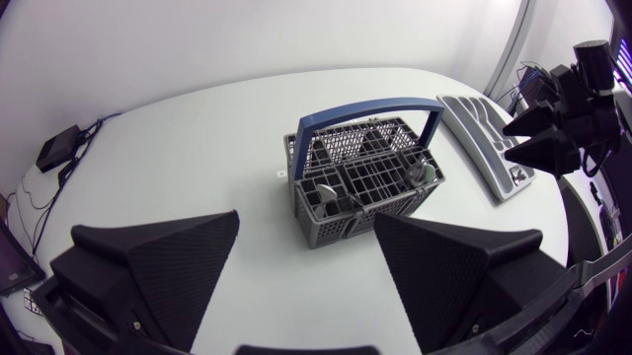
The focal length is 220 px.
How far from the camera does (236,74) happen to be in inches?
25.19

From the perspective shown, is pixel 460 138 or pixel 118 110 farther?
pixel 118 110

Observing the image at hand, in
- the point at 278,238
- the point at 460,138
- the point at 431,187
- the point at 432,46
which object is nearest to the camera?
the point at 431,187

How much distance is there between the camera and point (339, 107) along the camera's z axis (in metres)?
0.237

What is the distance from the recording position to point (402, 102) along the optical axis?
0.242 m

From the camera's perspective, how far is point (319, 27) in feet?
1.955

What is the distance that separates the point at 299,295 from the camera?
0.295 metres

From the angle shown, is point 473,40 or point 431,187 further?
point 473,40

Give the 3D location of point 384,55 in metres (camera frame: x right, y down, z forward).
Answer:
(0.294, -0.397, 0.743)

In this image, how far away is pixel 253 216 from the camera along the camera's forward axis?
1.233ft

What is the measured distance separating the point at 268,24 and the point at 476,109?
28.82 inches

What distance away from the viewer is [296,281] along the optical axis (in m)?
0.309

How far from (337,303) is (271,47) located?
2.165 feet

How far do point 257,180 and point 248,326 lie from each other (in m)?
0.267

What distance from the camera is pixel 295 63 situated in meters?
0.677

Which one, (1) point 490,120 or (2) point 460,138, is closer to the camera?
(2) point 460,138

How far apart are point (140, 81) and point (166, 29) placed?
0.624 feet

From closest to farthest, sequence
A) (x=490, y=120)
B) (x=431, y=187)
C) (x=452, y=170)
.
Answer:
(x=431, y=187), (x=452, y=170), (x=490, y=120)

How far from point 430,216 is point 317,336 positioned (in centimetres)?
30.1

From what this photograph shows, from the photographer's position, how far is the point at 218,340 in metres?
0.235

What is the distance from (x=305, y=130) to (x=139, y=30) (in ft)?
1.915

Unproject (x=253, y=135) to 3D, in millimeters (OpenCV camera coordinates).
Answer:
(-122, -58, 500)

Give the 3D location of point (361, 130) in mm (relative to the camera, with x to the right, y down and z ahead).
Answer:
(86, -47, 341)
